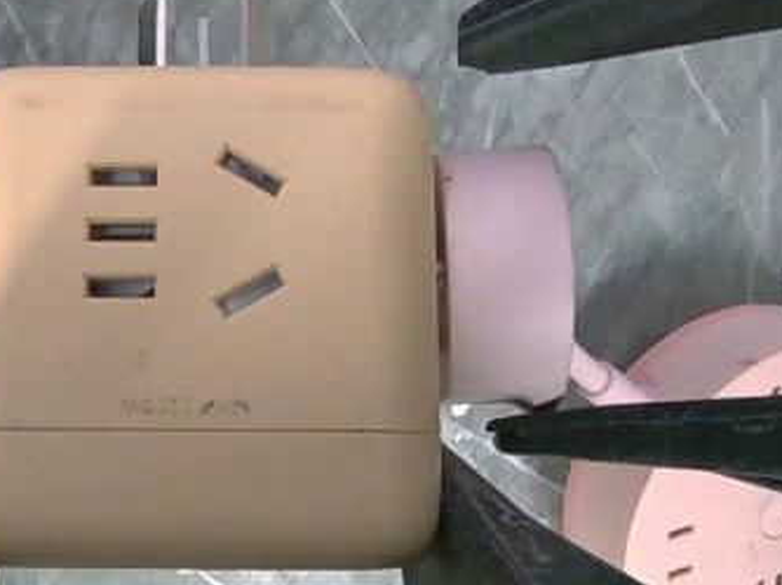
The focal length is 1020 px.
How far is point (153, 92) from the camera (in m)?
0.115
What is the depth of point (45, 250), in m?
0.112
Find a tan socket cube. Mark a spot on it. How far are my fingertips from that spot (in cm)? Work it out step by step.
Where the fingertips would meet: pixel (207, 449), depth ≈ 14.9 cm
Tan socket cube: pixel (191, 405), depth ≈ 11.0 cm
Ahead = object depth - fingertip depth = 11.0 - 14.9 = -3.9 cm
Right of the fingertips ≈ 0.0 cm
Down from the fingertips ≈ -0.9 cm
Straight-line distance = √(ahead² + right² + down²) = √((-3.9)² + 0.0² + (-0.9)²) = 4.0 cm
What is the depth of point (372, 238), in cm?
11.3
